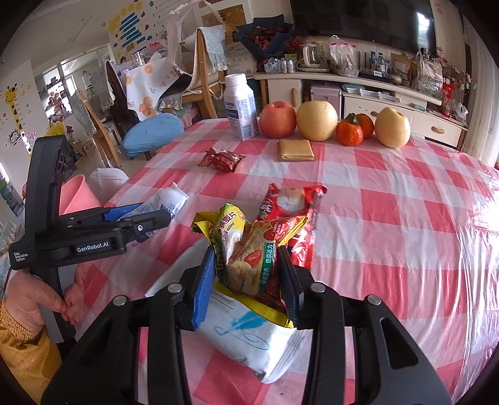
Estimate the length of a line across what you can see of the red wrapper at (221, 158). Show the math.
Actual size ≈ 3.3 cm
Edge pixels: (219, 170), (223, 150)
Size in the image = sqrt((223 - 219)^2 + (170 - 150)^2) = 20 px
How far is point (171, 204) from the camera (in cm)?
19.7
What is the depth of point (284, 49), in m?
1.065
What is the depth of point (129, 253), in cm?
21.1
